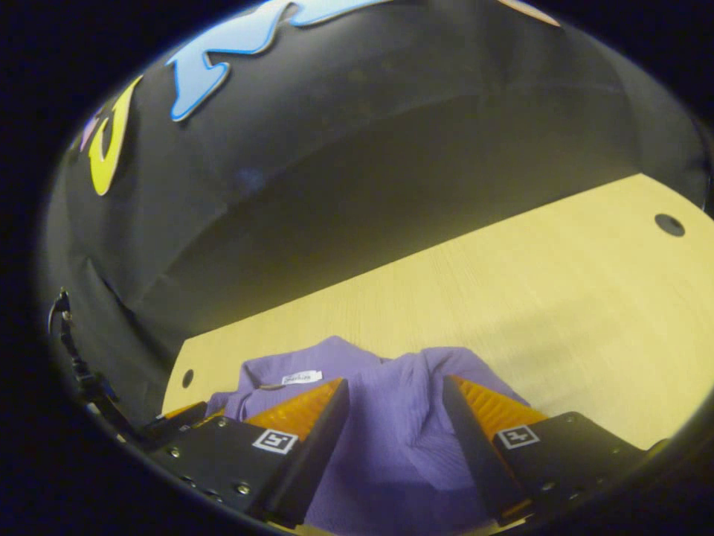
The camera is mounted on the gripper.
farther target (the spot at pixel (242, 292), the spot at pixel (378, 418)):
the spot at pixel (242, 292)
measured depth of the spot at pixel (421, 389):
14.2 centimeters
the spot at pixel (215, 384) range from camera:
30.2 centimeters
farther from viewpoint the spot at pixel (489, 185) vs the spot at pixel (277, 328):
the spot at pixel (277, 328)
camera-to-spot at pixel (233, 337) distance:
38.6 centimeters
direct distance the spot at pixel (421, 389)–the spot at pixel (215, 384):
34.7 centimeters
